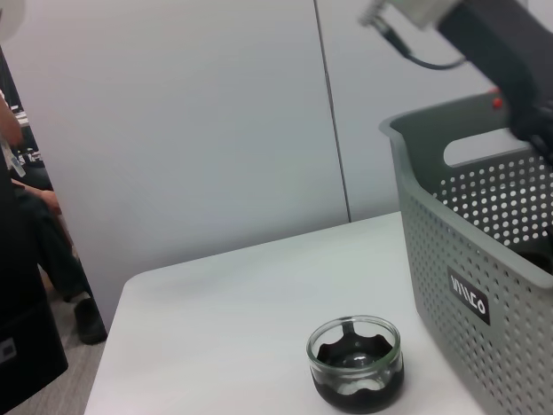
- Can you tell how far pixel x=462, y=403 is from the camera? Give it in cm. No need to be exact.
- 41 cm.
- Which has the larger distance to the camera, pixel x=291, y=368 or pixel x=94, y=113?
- Pixel x=94, y=113.
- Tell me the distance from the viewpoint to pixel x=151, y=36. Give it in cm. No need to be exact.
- 68 cm.
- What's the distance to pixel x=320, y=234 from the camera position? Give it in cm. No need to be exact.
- 74 cm.
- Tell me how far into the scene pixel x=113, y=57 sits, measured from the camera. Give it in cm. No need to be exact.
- 69 cm.
